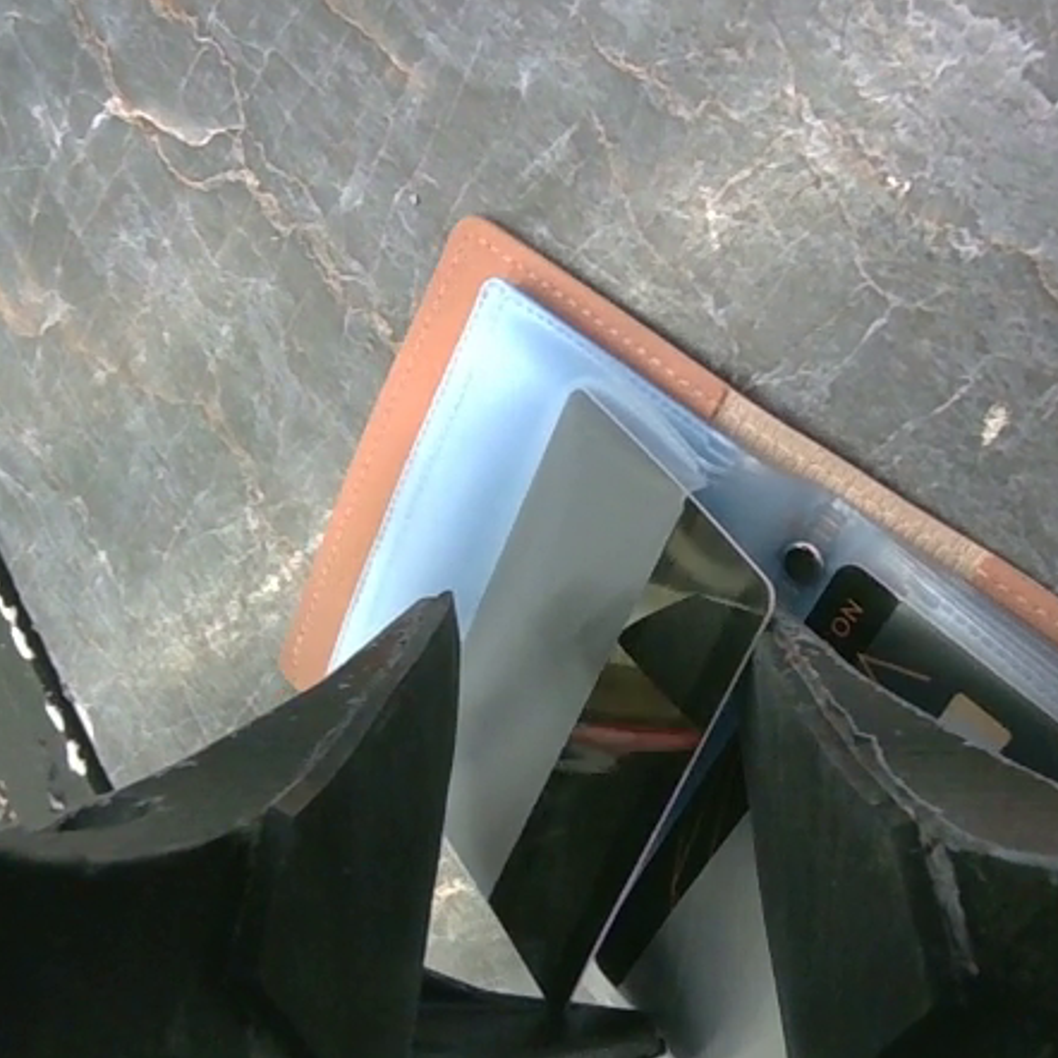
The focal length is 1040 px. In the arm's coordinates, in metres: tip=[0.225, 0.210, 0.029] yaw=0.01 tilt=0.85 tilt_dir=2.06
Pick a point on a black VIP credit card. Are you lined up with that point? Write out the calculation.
Black VIP credit card: at (867, 623)
Spot straight below the gripper: (634, 597)
Error right in the picture ≈ 0.034 m
Error up in the picture ≈ -0.001 m
Picture right, in the arm's axes = (cos(yaw), sin(yaw)) = (cos(0.01), sin(0.01)) = (1.000, 0.010)
Picture up, in the arm's axes = (-sin(yaw), cos(yaw)) = (-0.010, 1.000)
Move = error right × picture right + error up × picture up = 0.034 × (1.000, 0.010) + (-0.001) × (-0.010, 1.000) = (0.034, -0.001) m
Goal = tip + move = (0.225, 0.210) + (0.034, -0.001) = (0.259, 0.209) m
Length of the move = √(0.034² + (-0.001)²) = 0.034 m
Lined up (within 0.02 m)? 0.034 ≥ 0.02, so no
